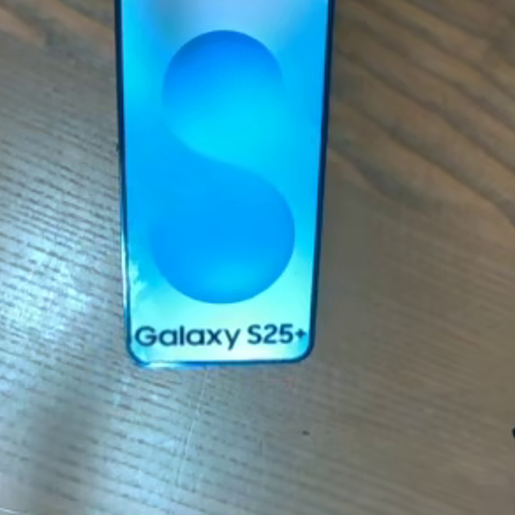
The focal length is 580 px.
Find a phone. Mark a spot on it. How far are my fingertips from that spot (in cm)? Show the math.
Where the fingertips would meet: pixel (252, 401), depth ~ 9.5 cm
Phone: pixel (224, 9), depth ~ 19.7 cm
Forward = object depth - fingertip depth = 19.7 - 9.5 = 10.2 cm
Right of the fingertips ~ -1.1 cm
Down from the fingertips ~ -9.9 cm
Total distance = sqrt(forward**2 + right**2 + down**2) = sqrt(10.2**2 + (-1.1)**2 + (-9.9)**2) = 14.3 cm
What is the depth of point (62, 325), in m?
0.229
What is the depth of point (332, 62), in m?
0.215
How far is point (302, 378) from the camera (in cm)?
24.8
